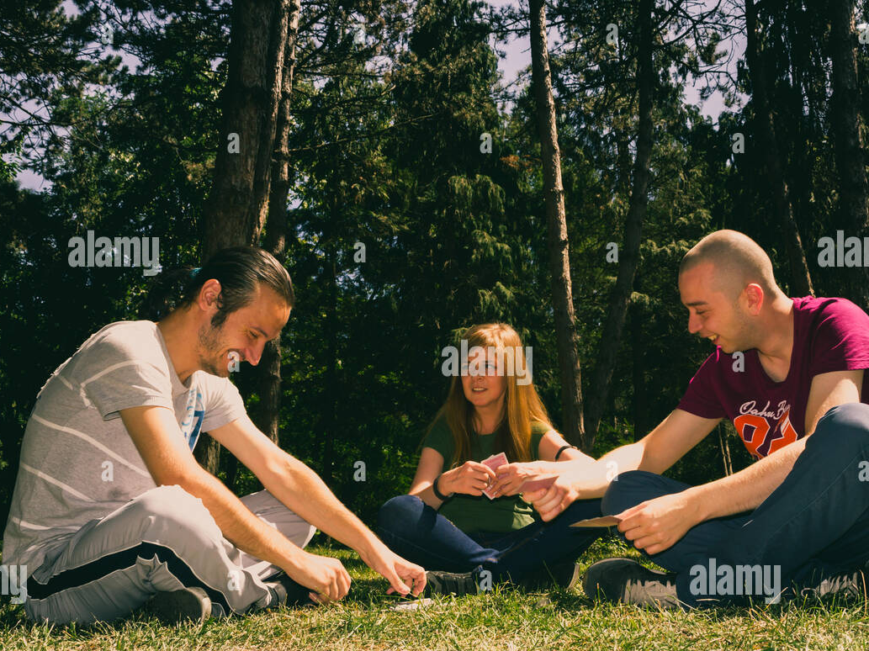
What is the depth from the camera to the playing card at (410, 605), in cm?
352.5
